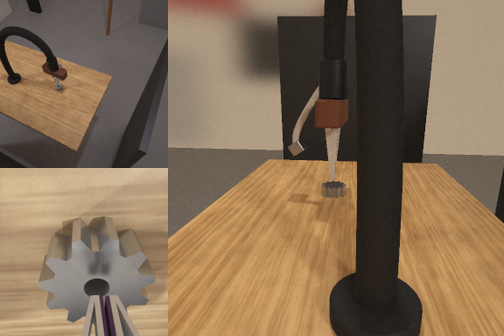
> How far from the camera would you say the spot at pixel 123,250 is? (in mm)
Approximately 90 millimetres.
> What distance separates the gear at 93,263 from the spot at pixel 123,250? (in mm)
Approximately 15 millimetres.
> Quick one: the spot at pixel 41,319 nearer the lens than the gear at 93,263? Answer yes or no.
No.
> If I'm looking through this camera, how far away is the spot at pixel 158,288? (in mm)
Approximately 125 millimetres.
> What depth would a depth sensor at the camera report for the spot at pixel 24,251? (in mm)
Approximately 109 millimetres.
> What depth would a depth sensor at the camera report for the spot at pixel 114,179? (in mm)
Approximately 89 millimetres.
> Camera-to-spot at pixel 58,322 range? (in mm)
Approximately 141 millimetres.
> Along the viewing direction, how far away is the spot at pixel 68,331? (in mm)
Approximately 146 millimetres.
